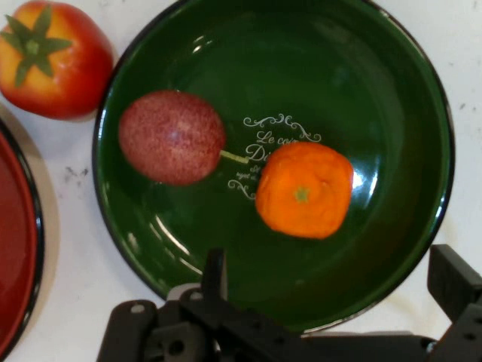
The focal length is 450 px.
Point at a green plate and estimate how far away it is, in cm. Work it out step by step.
Position in the image: (392, 99)
Endpoints: (93, 166), (454, 166)
Apparent span = 454 - 93 = 361 px
True span ≈ 22.8 cm
Depth = focal length · true span / apparent span = 450 · 22.8 / 361 = 28.4 cm
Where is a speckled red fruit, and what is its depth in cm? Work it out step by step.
Position in the image: (172, 137)
Endpoints: (119, 125), (222, 149)
Apparent span = √((222 - 119)² + (149 - 125)²) = 106 px
True span ≈ 6.4 cm
Depth = focal length · true span / apparent span = 450 · 6.4 / 106 = 27.2 cm
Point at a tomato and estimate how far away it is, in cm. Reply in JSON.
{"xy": [51, 59], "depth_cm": 27.4}
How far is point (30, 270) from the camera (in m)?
0.307
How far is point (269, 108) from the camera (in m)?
0.315
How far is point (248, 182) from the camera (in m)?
0.318
